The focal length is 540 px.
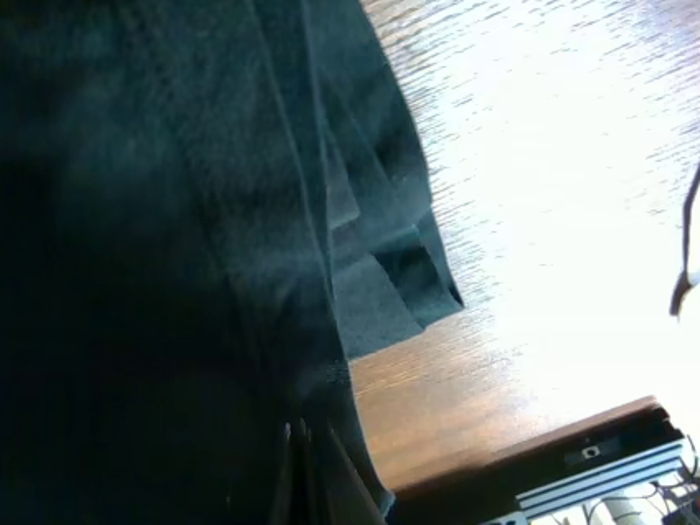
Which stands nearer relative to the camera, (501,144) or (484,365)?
(501,144)

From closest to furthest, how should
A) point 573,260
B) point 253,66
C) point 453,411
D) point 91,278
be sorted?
point 253,66
point 91,278
point 573,260
point 453,411

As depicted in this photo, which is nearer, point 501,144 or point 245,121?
point 245,121

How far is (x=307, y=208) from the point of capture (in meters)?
0.149

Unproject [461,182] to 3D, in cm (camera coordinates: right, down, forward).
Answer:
(3.5, -2.5, 17.3)

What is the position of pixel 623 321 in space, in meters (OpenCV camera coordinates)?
(0.122, 0.026, 0.255)

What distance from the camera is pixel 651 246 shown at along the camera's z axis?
0.221 meters

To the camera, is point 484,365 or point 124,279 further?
point 484,365

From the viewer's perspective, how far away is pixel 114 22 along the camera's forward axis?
4.47 inches

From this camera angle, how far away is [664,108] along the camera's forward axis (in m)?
0.173

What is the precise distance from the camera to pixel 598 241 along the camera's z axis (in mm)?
210

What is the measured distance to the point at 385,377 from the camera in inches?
9.51

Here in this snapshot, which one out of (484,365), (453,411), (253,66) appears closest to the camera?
(253,66)

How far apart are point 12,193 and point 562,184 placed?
16.8cm

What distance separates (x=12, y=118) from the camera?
0.398 ft

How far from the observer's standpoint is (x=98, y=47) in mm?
116

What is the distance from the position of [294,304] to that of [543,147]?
0.299 feet

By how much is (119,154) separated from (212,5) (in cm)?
4.4

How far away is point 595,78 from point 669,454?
269 millimetres

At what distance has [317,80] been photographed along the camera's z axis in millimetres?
133

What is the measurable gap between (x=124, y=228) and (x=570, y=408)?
25.9 cm

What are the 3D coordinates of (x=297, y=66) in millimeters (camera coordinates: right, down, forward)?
(-13, -48, 129)

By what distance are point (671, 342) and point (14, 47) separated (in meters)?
0.298
